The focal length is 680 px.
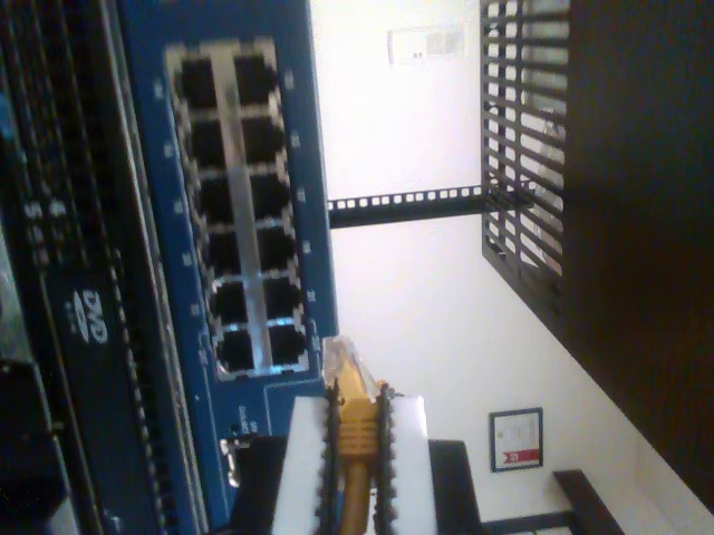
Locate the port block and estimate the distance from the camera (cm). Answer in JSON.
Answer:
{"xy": [240, 213], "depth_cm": 17.6}

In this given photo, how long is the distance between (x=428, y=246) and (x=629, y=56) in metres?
3.090

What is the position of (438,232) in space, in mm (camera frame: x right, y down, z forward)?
(368, -164, 3384)

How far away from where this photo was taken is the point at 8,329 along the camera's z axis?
0.165m

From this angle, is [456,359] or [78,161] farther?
[456,359]

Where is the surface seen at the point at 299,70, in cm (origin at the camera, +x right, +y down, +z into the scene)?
(-1.6, -4.7, 16.6)

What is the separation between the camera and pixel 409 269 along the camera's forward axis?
11.231 ft

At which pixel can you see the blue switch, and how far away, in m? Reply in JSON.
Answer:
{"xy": [169, 280], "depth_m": 0.178}

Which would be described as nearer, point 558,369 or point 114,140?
point 114,140

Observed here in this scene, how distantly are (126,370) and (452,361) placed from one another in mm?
3643

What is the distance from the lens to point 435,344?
3662 mm

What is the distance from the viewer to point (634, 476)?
433.2 centimetres

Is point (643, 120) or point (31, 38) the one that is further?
point (643, 120)

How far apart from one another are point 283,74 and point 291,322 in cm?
6.6

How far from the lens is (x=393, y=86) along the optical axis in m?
2.234

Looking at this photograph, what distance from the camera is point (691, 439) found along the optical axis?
304mm

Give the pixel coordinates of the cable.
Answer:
(357, 428)

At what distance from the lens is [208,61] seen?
0.162 metres

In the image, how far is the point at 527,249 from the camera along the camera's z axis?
49.5cm

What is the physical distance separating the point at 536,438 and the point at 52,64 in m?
4.474
